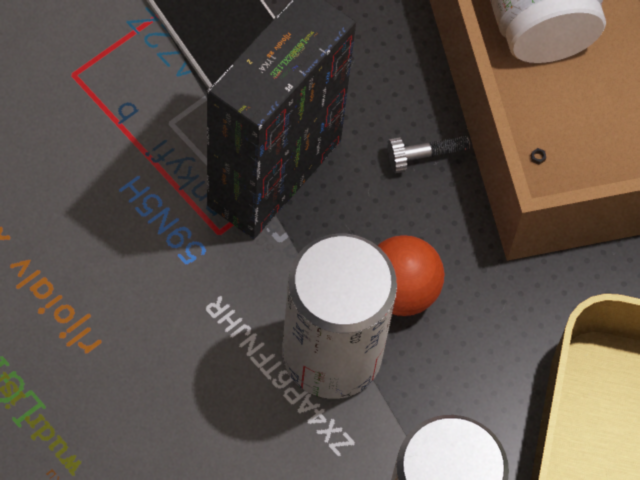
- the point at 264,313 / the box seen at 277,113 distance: 0.17 m
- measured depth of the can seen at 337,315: 1.22 m
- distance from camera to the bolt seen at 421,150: 1.39 m
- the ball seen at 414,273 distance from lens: 1.31 m
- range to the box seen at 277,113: 1.24 m
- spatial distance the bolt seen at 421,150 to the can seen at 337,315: 0.21 m
